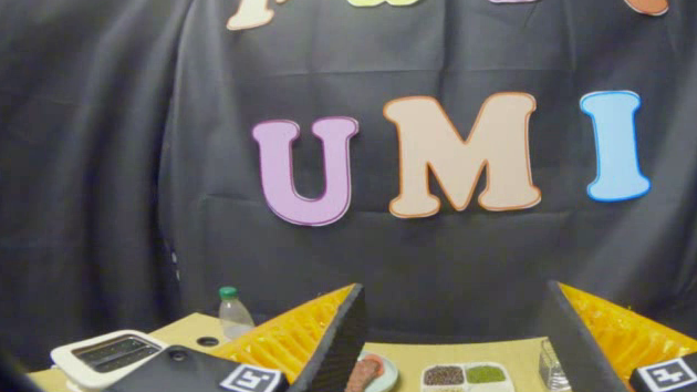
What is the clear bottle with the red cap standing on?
The bottle's cap is actually green, and it is standing on the table.
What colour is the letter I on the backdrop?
The letter I is light blue.
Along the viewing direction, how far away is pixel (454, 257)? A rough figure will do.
Its depth is about 85 cm.
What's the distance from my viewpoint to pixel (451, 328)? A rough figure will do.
Approximately 86 cm.
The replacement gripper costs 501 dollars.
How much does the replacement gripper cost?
501 dollars
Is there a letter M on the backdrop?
Yes, there is.
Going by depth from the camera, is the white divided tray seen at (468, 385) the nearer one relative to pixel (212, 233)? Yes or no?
Yes
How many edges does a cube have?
A cube has 12 edges.
